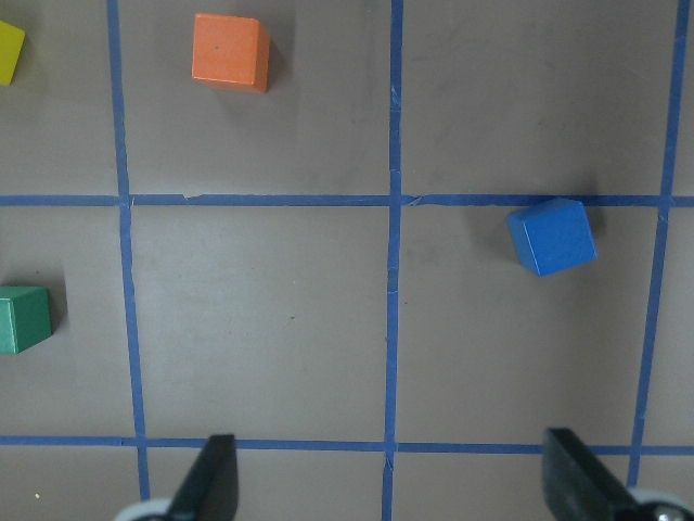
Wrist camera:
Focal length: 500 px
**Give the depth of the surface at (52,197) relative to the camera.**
The surface at (52,197) sits about 46 cm away.

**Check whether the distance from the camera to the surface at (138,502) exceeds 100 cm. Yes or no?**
no

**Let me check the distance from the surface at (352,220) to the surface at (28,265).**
~31 cm

